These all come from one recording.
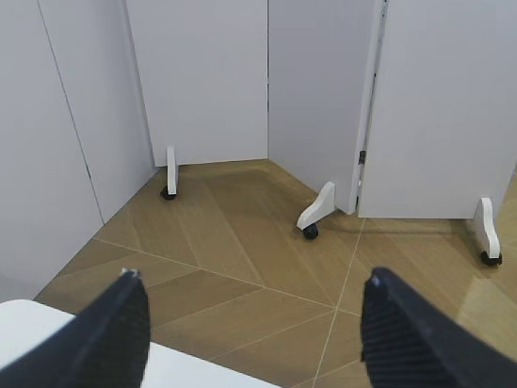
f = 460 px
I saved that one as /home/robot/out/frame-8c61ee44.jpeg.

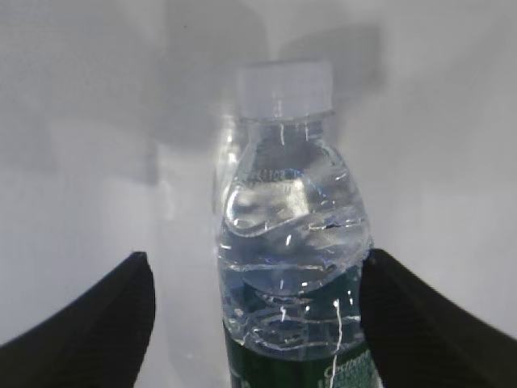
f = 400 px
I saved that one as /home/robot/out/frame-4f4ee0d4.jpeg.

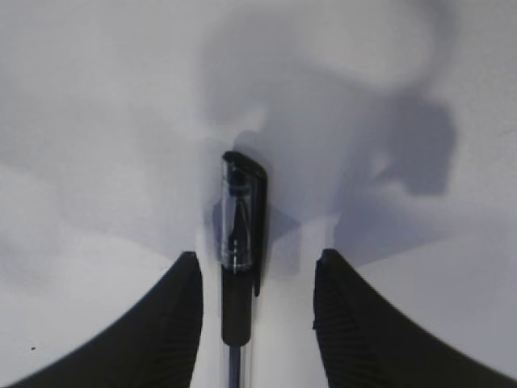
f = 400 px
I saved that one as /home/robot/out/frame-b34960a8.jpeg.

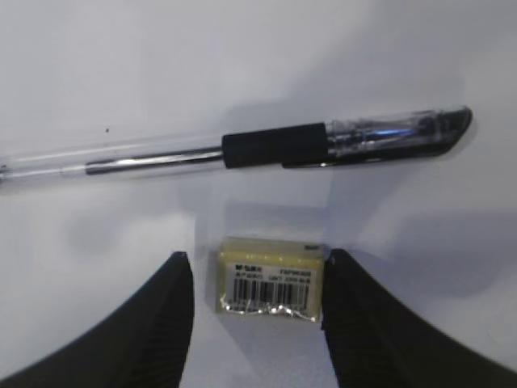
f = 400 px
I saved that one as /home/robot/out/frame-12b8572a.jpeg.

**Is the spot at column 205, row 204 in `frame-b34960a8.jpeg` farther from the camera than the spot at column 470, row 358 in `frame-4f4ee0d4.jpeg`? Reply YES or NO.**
YES.

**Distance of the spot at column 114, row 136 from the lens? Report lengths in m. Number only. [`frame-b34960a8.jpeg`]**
0.12

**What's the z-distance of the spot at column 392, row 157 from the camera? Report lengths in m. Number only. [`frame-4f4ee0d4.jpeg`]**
0.18

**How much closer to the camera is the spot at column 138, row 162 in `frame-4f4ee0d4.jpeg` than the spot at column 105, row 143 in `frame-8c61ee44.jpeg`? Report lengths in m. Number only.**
1.20

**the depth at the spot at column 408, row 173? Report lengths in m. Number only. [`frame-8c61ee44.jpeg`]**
1.28

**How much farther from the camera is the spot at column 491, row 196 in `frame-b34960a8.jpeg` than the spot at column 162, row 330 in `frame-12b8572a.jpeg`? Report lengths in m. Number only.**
0.03

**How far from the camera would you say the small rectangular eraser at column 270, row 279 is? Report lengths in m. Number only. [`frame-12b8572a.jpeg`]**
0.12

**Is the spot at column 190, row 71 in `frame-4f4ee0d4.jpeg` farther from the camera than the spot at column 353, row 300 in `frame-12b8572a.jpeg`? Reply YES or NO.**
YES.

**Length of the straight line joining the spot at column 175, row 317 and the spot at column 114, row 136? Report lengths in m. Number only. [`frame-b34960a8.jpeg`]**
0.06

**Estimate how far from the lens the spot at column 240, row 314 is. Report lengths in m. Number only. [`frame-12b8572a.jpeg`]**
0.12

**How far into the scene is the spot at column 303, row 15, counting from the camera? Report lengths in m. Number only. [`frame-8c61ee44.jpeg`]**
1.19

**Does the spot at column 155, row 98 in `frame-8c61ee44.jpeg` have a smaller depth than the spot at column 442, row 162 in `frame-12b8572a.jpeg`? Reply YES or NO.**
NO.

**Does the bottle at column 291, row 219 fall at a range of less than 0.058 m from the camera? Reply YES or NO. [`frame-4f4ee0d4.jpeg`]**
NO.

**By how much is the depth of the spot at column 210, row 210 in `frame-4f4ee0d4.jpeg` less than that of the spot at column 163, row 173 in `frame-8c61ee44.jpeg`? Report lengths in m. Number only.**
1.49

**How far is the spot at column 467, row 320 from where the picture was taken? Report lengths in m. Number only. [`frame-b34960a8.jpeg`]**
0.13

